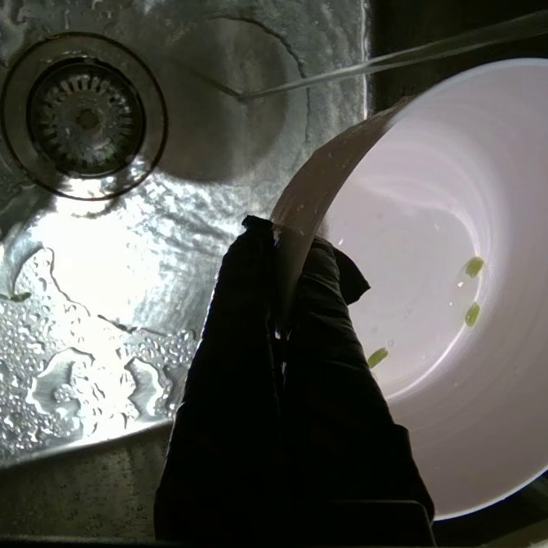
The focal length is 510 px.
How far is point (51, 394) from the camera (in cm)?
41.5
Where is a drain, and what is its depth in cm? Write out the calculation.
Position in the image: (82, 102)
Opposite edges: (83, 33), (83, 199)
Span in the image = 199 - 33 = 166 px
Physical span ≈ 11.4 cm
Distance from the camera = focal length * physical span / span in the image = 510 * 11.4 / 166 = 35.0 cm
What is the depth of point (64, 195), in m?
0.377
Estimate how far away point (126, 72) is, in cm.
36.8
